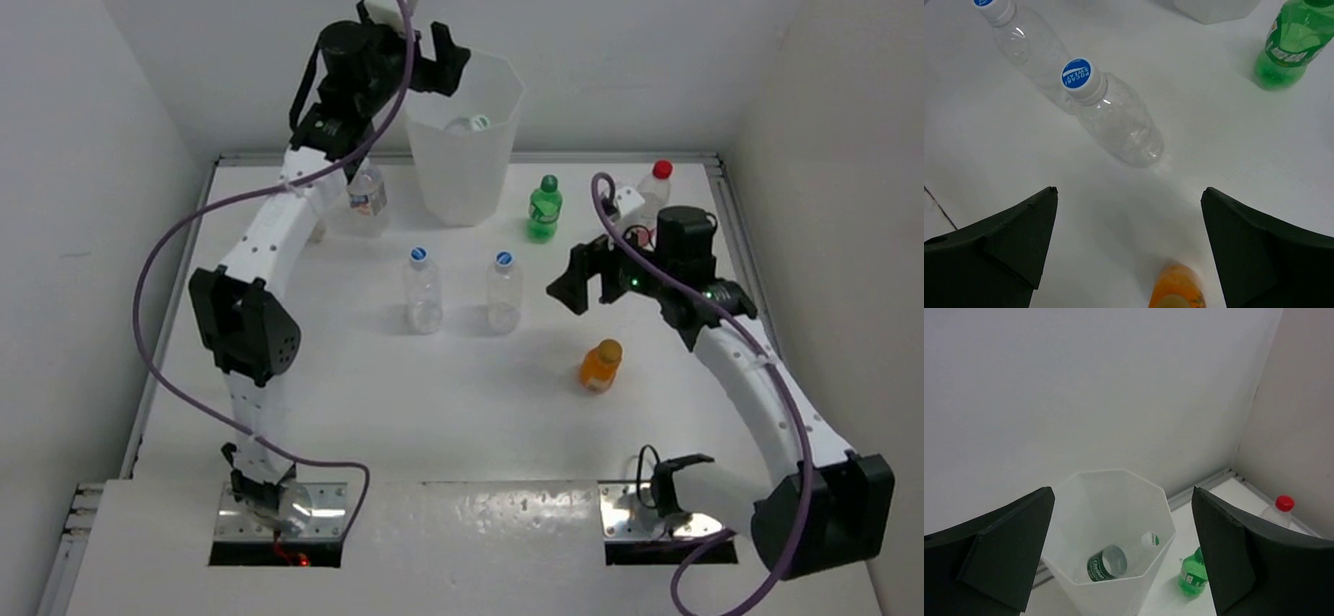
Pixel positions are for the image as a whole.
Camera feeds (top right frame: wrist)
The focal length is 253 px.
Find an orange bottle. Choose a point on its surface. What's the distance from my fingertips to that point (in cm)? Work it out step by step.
Where the fingertips would meet: pixel (1128, 193), depth ≈ 14.9 cm
Orange bottle: pixel (1177, 294), depth ≈ 24.8 cm
Ahead = object depth − fingertip depth = 24.8 − 14.9 = 9.9 cm
Right of the fingertips ≈ 4.6 cm
Down from the fingertips ≈ 11.4 cm
Distance = √(ahead² + right² + down²) = √(9.9² + 4.6² + 11.4²) = 15.8 cm
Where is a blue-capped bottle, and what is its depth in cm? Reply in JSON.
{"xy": [1113, 119], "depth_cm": 22.8}
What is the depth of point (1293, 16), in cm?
25.2
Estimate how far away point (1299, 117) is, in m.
0.340
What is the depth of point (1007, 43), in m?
0.265
